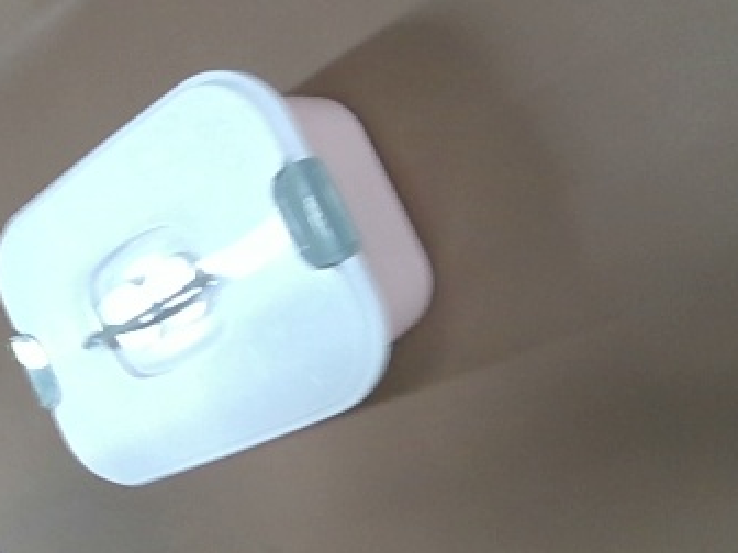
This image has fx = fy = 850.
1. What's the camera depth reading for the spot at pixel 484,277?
Depth: 25.2 in.
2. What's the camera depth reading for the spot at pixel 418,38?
Depth: 24.4 in.
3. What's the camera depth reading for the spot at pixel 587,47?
Depth: 22.4 in.
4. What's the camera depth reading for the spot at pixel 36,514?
Depth: 38.8 in.
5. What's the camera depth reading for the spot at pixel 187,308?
Depth: 23.0 in.
